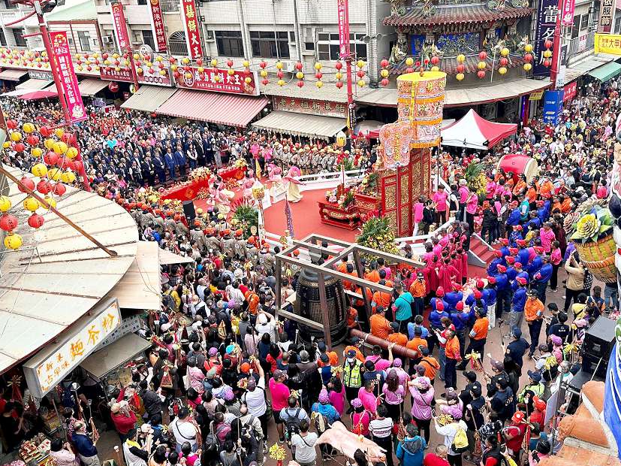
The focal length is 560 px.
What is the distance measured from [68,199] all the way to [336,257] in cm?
698

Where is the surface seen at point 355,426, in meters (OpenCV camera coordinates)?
(0.66, 2.84, 8.20)

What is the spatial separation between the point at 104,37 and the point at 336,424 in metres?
35.1

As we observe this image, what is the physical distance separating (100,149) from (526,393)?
848 inches

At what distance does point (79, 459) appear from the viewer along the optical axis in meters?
8.82

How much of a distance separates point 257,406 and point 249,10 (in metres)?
23.8

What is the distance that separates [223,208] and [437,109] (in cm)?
741

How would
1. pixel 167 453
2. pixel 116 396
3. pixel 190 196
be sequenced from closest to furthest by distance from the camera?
pixel 167 453, pixel 116 396, pixel 190 196

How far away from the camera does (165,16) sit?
31.4 metres

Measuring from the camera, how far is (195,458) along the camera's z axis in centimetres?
768

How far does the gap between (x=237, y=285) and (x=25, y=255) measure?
173 inches

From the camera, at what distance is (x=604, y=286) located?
39.8 feet

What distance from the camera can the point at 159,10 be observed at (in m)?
30.4

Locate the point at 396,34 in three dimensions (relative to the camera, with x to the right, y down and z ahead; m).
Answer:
(3.79, -8.76, 24.62)

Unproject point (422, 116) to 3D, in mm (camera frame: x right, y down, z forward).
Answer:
(2863, -2988, 14236)

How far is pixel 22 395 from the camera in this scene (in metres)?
9.97

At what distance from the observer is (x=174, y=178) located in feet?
78.0

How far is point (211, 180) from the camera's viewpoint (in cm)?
1965

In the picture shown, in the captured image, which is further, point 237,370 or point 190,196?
point 190,196

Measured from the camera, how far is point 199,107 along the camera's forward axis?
28759mm

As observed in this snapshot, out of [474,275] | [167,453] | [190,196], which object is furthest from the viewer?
[190,196]

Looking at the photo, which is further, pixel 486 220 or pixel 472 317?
pixel 486 220

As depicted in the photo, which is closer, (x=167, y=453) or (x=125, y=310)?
(x=167, y=453)
